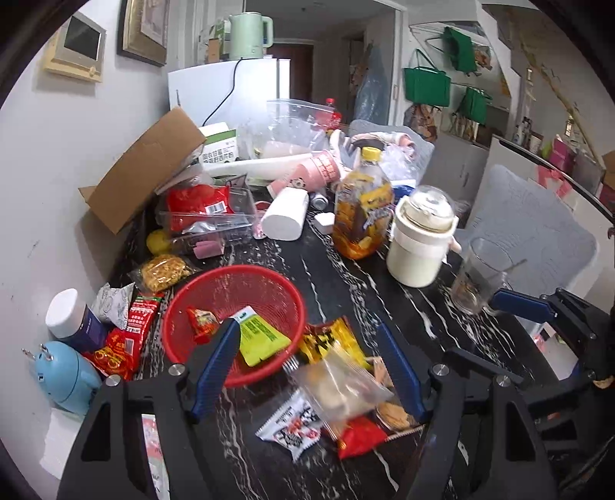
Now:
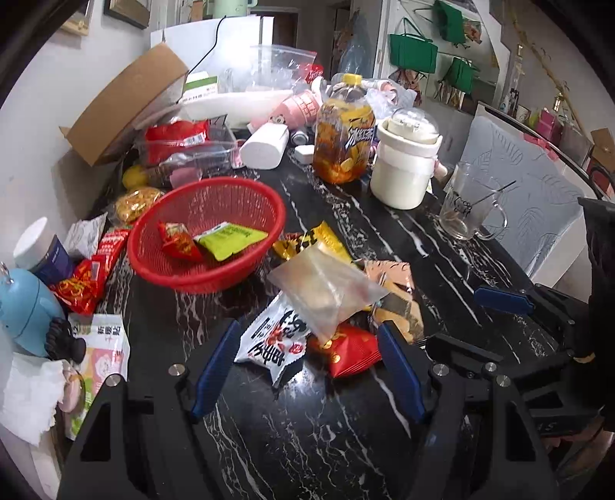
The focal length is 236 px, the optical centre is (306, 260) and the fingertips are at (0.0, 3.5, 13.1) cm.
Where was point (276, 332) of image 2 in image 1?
[297, 423]
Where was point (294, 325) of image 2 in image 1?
[311, 418]
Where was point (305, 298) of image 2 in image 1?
[320, 399]
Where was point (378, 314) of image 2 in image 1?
[381, 408]
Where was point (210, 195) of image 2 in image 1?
[234, 277]
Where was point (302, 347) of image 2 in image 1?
[317, 433]
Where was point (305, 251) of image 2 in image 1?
[322, 357]
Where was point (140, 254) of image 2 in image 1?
[175, 345]
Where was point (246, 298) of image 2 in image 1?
[270, 384]
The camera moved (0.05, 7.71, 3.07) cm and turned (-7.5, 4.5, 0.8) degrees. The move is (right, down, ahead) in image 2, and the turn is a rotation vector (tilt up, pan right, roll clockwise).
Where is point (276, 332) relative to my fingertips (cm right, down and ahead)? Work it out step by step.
Match in image 1: (297, 423)
Lens distortion: too large to triangulate
Depth by eye ≈ 17.9 cm
Right of the camera = (x - centre x) * depth / focal length = (276 - 306) * 17.9 / 236 = -2.3 cm
Down from the camera = (y - centre y) * depth / focal length = (332 - 260) * 17.9 / 236 = 5.5 cm
From the fingertips = (right, down, depth) - fingertips = (-2.3, 5.5, 17.9) - (0.0, 3.5, 13.1) = (-2.3, 2.0, 4.8) cm
Between the fingers? no
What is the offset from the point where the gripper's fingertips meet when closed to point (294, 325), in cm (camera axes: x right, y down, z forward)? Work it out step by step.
Match in image 1: (311, 418)
Lens distortion: too large to triangulate
Depth by eye ≈ 18.2 cm
Right of the camera = (x - centre x) * depth / focal length = (294 - 306) * 18.2 / 236 = -0.9 cm
Down from the camera = (y - centre y) * depth / focal length = (325 - 260) * 18.2 / 236 = 5.0 cm
From the fingertips = (right, down, depth) - fingertips = (-0.9, 5.0, 18.2) - (0.0, 3.5, 13.1) = (-0.9, 1.5, 5.1) cm
Between the fingers? no
